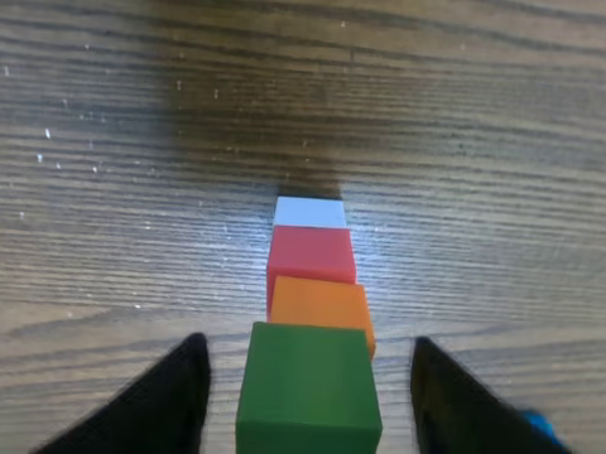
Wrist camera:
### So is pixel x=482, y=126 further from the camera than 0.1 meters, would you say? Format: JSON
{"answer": true}

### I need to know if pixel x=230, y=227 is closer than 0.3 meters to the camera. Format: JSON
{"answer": true}

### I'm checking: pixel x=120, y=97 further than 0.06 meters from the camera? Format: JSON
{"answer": true}

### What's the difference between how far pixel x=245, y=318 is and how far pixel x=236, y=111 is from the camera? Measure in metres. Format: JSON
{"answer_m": 0.039}

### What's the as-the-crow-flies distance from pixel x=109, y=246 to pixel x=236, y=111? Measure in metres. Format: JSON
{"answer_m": 0.080}

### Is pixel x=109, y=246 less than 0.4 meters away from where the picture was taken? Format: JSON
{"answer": true}

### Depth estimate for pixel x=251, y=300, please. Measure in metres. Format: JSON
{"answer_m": 0.185}

